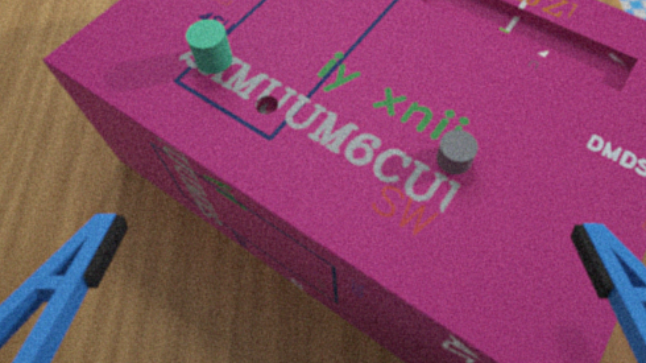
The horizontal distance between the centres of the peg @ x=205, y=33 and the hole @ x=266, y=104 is 2.8 centimetres.
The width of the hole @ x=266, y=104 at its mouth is 0.8 centimetres.
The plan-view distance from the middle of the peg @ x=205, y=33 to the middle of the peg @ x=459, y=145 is 9.1 centimetres.
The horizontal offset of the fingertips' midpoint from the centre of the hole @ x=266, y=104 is 6.1 centimetres.
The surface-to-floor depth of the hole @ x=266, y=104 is 0.4 centimetres.
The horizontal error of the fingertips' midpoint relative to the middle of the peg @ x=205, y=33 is 8.8 centimetres.
